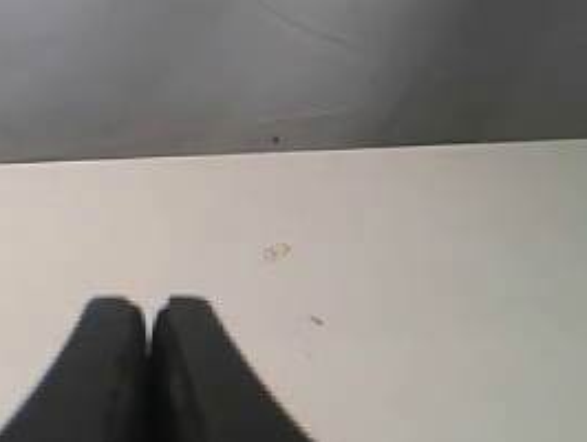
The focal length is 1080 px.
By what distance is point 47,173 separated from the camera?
67.9 centimetres

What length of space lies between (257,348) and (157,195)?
0.164 m

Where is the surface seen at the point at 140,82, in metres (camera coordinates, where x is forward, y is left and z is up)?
(0.951, 0.135, 0.122)

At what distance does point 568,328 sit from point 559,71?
49.6 centimetres

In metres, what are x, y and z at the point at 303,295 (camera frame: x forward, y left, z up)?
(0.567, -0.005, -0.037)

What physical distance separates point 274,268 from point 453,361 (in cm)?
11.0

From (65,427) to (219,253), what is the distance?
1.682ft

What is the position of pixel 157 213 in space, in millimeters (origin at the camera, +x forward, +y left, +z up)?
(636, 79, 4)

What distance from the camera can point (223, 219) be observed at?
63.1 centimetres

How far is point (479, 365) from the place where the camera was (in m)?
0.523

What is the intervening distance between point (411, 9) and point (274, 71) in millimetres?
128

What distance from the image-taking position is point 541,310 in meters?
0.565

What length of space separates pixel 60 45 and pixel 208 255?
1.313 ft

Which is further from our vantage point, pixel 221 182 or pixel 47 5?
pixel 47 5

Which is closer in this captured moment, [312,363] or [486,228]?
[312,363]

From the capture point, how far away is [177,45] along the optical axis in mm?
939

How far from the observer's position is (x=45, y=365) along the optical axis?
505mm

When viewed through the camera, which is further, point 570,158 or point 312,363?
point 570,158

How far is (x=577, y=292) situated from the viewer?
58.0cm

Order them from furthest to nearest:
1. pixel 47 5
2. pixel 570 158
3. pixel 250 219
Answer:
pixel 47 5 → pixel 570 158 → pixel 250 219

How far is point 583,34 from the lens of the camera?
988 mm

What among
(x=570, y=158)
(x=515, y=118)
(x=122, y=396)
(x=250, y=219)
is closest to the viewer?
(x=122, y=396)

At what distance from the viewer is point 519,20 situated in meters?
0.973
